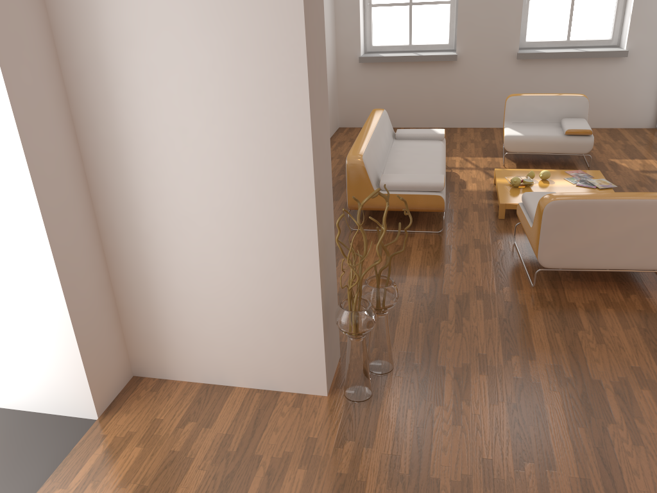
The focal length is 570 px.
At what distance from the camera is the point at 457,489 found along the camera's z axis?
2392 millimetres

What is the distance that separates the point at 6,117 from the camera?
7.42 ft

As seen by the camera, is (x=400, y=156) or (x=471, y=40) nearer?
(x=400, y=156)

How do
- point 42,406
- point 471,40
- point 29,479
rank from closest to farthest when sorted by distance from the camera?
point 42,406, point 29,479, point 471,40

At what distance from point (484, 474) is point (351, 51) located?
6648mm

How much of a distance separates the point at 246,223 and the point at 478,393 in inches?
57.9

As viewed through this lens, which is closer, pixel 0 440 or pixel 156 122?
pixel 156 122

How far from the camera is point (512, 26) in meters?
7.40

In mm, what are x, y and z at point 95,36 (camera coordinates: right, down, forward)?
(-986, -888, 2411)

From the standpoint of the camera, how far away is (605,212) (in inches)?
140

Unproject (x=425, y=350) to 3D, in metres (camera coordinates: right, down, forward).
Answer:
(0.56, 0.60, 3.29)

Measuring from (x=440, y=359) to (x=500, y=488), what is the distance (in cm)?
91

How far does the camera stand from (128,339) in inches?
122

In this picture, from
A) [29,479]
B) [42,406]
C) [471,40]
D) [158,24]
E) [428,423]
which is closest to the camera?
[158,24]

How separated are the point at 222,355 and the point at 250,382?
21cm

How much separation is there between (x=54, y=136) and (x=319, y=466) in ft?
6.12

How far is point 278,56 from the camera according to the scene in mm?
2282

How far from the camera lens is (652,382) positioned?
294 centimetres

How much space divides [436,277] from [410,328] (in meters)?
0.70

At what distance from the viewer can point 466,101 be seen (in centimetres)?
792

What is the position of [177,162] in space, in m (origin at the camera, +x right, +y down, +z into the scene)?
(-0.69, -0.38, 2.58)

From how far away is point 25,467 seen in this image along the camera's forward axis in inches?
135
